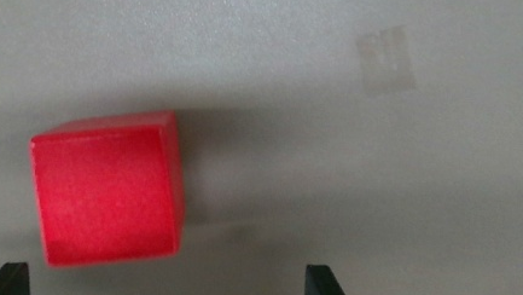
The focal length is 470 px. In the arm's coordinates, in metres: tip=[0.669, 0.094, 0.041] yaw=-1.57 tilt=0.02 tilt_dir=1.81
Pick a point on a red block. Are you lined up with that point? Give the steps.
Red block: pixel (106, 172)
Going straight down, the gripper lands at: (177, 226)
Offset right in the image ≈ -0.019 m
Offset up in the image ≈ 0.039 m
Image right, in the arm's axes = (cos(yaw), sin(yaw)) = (cos(-1.57), sin(-1.57)) = (0.001, -1.000)
Image up, in the arm's axes = (-sin(yaw), cos(yaw)) = (1.000, 0.001)
Move = offset right · image right + offset up · image up = -0.019 · (0.001, -1.000) + 0.039 · (1.000, 0.001) = (0.039, 0.019) m
New position = tip + move = (0.669, 0.094) + (0.039, 0.019) = (0.708, 0.113) m
Distance to move = √(0.039² + 0.019²) = 0.043 m
Lined up (within 0.02 m)? 0.043 ≥ 0.02, so no
